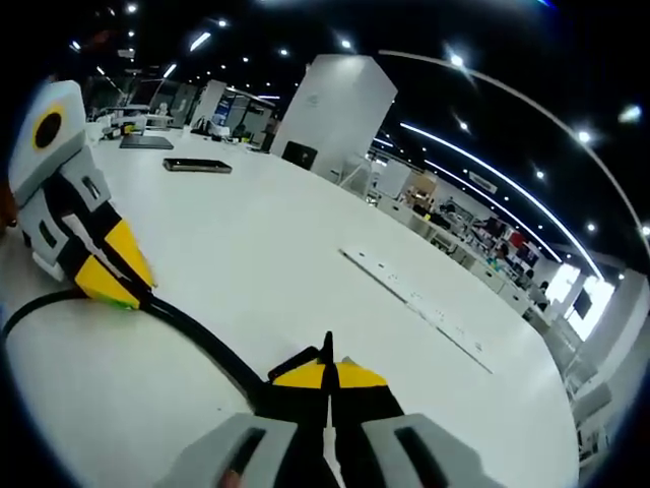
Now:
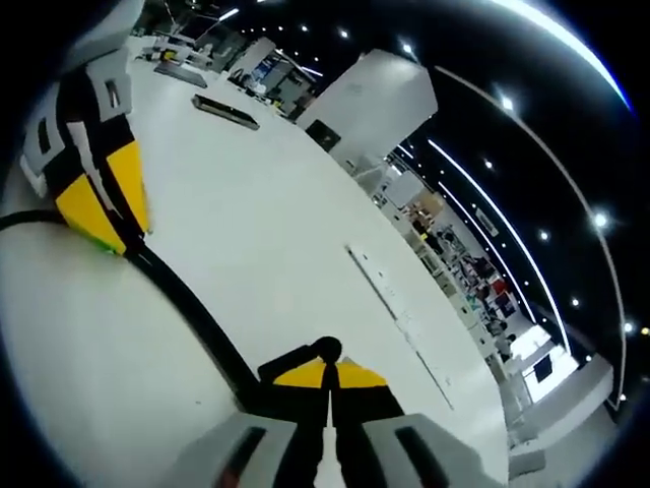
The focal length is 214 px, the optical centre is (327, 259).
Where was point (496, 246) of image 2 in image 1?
[499, 202]
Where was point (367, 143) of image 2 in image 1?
[344, 147]
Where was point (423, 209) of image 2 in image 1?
[418, 192]
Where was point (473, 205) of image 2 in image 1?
[465, 171]
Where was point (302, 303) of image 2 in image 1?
[301, 311]
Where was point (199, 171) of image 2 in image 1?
[186, 226]
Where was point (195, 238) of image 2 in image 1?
[195, 282]
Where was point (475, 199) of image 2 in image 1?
[465, 164]
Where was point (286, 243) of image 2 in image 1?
[278, 264]
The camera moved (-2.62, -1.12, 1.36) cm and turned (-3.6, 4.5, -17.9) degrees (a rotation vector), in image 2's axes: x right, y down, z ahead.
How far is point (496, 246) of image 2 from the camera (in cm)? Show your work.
In image 1: (499, 202)
Lens distortion: too large to triangulate
Depth: about 431.4 cm
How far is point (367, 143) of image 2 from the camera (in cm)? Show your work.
In image 1: (344, 147)
Lens distortion: too large to triangulate
Depth: about 249.1 cm
